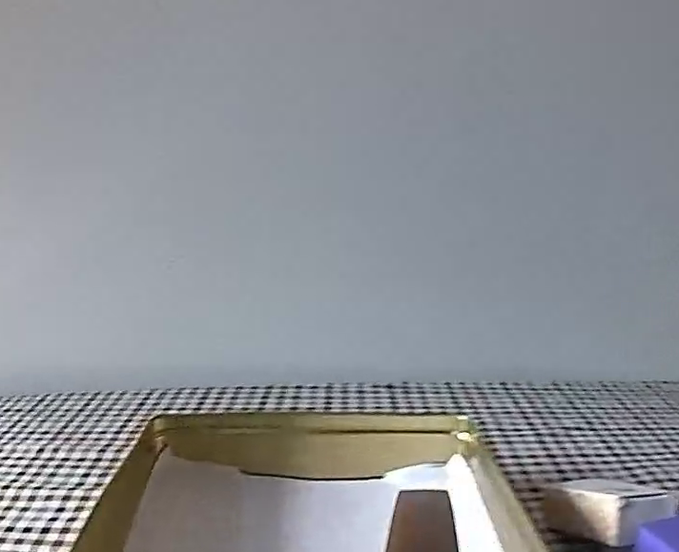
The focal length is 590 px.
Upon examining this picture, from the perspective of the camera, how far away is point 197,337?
55.4 cm

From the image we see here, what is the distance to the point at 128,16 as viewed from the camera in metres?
0.50

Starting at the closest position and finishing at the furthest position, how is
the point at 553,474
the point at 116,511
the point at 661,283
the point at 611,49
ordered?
the point at 116,511 → the point at 553,474 → the point at 611,49 → the point at 661,283

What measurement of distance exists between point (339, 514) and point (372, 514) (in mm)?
19

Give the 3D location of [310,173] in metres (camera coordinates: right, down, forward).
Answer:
(-0.028, -0.095, 0.534)

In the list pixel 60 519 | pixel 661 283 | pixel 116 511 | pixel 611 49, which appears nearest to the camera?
pixel 116 511

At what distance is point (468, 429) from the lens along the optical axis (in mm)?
348

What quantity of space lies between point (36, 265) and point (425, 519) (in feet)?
1.74

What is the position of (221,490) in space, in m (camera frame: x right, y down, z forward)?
(-0.074, 0.126, 0.331)

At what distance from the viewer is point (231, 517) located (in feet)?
1.00

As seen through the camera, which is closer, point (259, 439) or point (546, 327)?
point (259, 439)

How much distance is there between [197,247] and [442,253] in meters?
0.23

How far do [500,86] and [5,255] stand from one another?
1.661 ft

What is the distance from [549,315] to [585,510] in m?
0.31

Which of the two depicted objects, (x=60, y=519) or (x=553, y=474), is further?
(x=553, y=474)

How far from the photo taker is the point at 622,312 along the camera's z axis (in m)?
0.56

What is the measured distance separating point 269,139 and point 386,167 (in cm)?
11.0

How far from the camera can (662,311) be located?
56.5 cm

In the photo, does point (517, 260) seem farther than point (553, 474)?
Yes

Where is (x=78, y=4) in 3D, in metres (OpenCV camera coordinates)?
(-0.260, -0.285, 0.496)

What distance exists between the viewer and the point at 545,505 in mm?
315

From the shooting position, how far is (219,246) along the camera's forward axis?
1.776 feet

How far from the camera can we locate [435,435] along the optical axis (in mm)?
355
